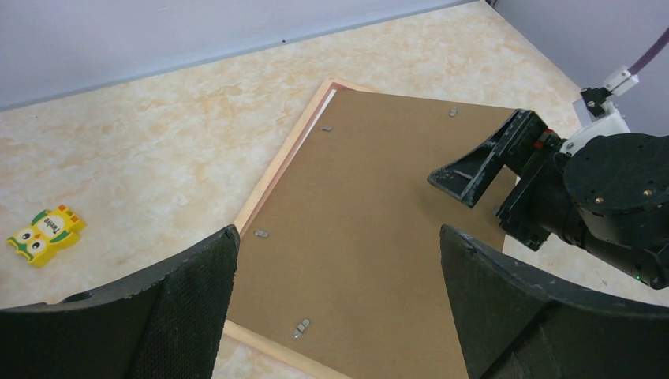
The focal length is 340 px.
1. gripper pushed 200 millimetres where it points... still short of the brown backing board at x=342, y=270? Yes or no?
no
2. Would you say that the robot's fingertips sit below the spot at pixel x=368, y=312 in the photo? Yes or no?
no
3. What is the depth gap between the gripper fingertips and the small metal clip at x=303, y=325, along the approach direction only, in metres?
around 0.051 metres
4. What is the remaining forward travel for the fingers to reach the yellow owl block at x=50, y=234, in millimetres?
around 141 millimetres
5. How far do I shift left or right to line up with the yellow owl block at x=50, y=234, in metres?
left: 0.355 metres
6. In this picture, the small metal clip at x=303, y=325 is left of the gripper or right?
left
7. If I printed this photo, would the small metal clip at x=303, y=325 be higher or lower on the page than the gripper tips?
lower
